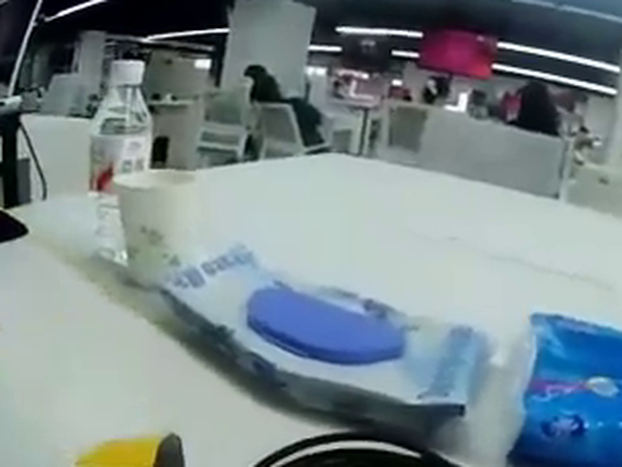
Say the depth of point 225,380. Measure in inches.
Roughly 9.6in.

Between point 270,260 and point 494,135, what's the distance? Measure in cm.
Roughly 109.3cm.

